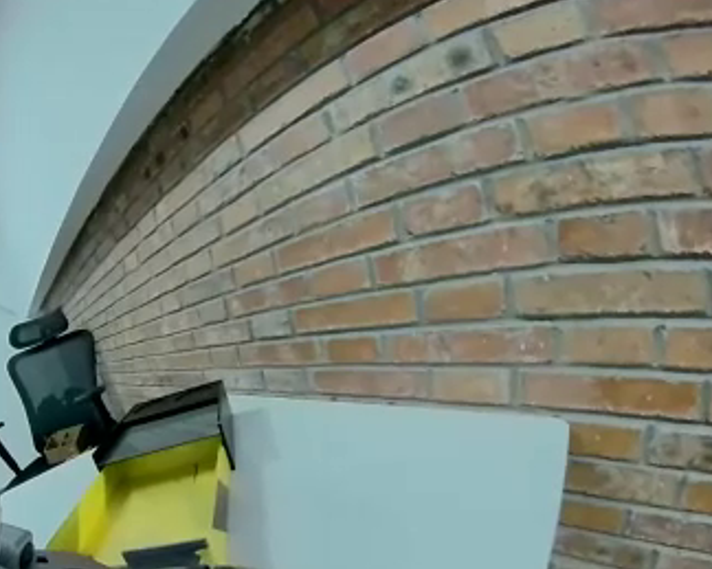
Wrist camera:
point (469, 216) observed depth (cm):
45.8
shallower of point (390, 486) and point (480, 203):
point (390, 486)
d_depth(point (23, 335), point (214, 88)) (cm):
43.9
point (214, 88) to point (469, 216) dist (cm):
52.0
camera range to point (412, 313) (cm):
51.2
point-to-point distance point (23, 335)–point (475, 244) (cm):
180.7
